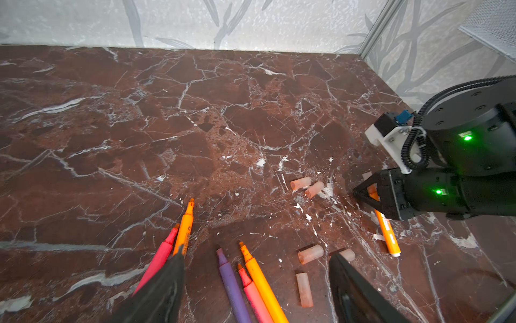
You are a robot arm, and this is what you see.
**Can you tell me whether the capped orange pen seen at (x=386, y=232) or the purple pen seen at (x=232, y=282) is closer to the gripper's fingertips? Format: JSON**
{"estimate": "purple pen"}

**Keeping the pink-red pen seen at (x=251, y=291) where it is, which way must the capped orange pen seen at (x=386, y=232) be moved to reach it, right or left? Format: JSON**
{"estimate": "left"}

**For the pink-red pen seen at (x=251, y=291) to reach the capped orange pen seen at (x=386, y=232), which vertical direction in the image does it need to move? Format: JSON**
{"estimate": "up"}

